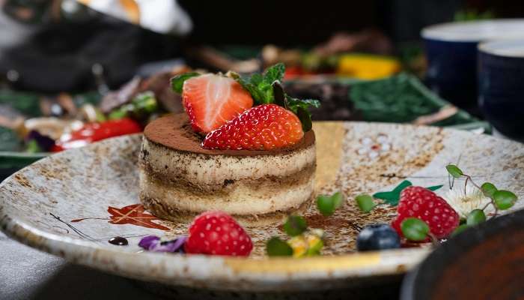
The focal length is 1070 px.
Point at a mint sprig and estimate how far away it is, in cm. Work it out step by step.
Location: (276, 92)
Edge pixels: (229, 72), (311, 114)
Size in the image = √((311 − 229)² + (114 − 72)²) = 92 px
True size ≈ 3.7 cm
Depth = focal length × true size / size in the image = 1070 × 3.7 / 92 = 43.0 cm
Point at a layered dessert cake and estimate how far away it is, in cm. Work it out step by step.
Location: (227, 154)
Edge pixels: (139, 157), (314, 151)
Size in the image = √((314 − 139)² + (157 − 151)²) = 175 px
True size ≈ 7.0 cm
Depth = focal length × true size / size in the image = 1070 × 7.0 / 175 = 42.8 cm
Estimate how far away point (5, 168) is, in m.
0.49
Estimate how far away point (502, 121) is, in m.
0.53
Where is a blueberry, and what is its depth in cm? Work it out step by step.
Location: (377, 238)
Edge pixels: (356, 239), (398, 237)
Size in the image = √((398 − 356)² + (239 − 237)²) = 42 px
True size ≈ 1.4 cm
Depth = focal length × true size / size in the image = 1070 × 1.4 / 42 = 35.7 cm
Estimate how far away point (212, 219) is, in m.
0.37
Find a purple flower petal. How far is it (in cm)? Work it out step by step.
Location: (162, 245)
Edge pixels: (138, 243), (183, 244)
Size in the image = √((183 − 138)² + (244 − 243)²) = 45 px
True size ≈ 1.6 cm
Depth = focal length × true size / size in the image = 1070 × 1.6 / 45 = 38.0 cm
